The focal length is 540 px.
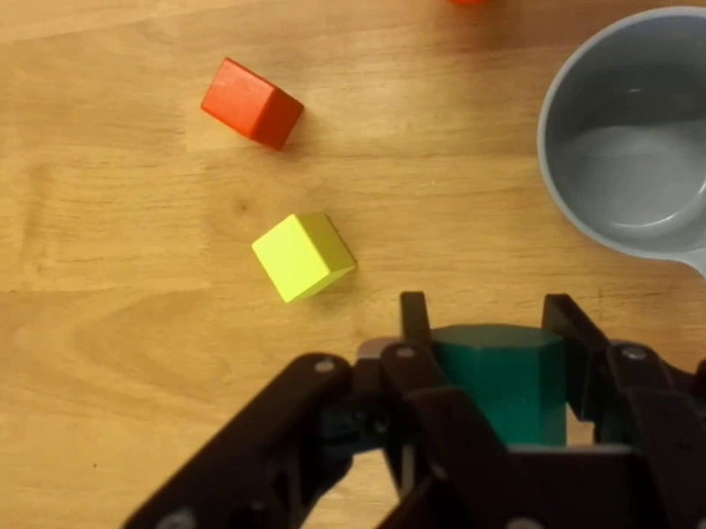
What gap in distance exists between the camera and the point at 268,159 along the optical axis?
293 millimetres

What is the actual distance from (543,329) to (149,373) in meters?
0.236

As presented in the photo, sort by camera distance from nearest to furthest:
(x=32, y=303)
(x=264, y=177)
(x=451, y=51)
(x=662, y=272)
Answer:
1. (x=662, y=272)
2. (x=451, y=51)
3. (x=264, y=177)
4. (x=32, y=303)

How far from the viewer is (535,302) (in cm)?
25.0

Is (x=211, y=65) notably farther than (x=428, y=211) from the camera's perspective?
Yes

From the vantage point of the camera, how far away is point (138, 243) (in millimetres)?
320

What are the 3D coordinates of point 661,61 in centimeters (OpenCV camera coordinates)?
(12.3, -8.1, 20.8)

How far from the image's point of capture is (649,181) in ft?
0.766

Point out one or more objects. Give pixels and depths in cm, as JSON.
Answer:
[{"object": "yellow block", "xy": [300, 258], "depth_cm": 25.8}, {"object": "red block", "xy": [252, 104], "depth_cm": 25.9}, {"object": "green block", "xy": [513, 390], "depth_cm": 13.6}, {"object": "gray measuring cup", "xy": [671, 169], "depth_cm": 23.0}]

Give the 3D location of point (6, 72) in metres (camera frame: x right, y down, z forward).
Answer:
(-0.212, -0.119, 0.348)

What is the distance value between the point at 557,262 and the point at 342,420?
0.551ft

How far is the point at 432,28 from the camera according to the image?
0.867 ft

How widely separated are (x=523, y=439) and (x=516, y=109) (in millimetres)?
171

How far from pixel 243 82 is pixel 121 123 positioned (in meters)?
0.103

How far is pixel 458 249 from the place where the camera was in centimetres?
26.2

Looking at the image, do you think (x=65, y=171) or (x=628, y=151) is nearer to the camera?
(x=628, y=151)

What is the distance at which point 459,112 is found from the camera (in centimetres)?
26.1

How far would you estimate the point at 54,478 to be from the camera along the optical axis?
34.1 cm
